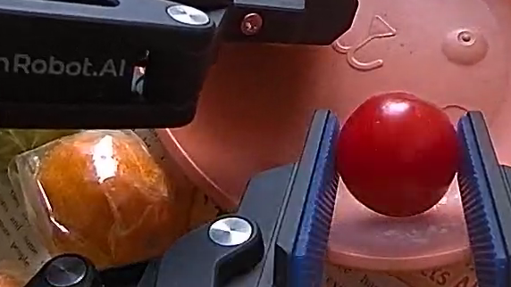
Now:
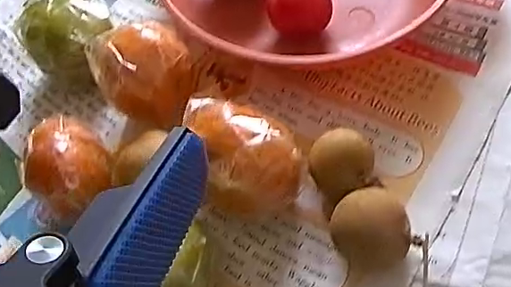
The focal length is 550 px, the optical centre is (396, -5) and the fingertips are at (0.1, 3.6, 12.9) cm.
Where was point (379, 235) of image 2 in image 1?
out of view
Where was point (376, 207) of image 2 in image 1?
out of view
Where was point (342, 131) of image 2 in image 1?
out of view
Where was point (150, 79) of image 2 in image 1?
[98, 247]
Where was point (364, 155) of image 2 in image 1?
out of view
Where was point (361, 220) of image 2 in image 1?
out of view
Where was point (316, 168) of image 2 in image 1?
out of view
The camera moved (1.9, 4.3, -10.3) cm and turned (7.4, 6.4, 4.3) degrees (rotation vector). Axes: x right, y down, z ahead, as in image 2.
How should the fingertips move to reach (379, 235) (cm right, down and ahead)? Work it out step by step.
In image 1: out of view, so can't triangulate
Depth ~ 15.5 cm
Right of the camera ~ -0.5 cm
Down from the camera ~ 7.3 cm
Offset = (right, down, depth) - fingertips = (-0.5, 7.3, 15.5) - (0.1, 3.6, 12.9) = (-0.6, 3.7, 2.6) cm
Would the fingertips close on that exact spot? no
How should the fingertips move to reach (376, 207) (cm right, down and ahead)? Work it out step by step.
In image 1: out of view, so can't triangulate
Depth ~ 16.0 cm
Right of the camera ~ -0.6 cm
Down from the camera ~ 6.5 cm
Offset = (right, down, depth) - fingertips = (-0.6, 6.5, 16.0) - (0.1, 3.6, 12.9) = (-0.7, 2.9, 3.1) cm
Would the fingertips close on that exact spot? no
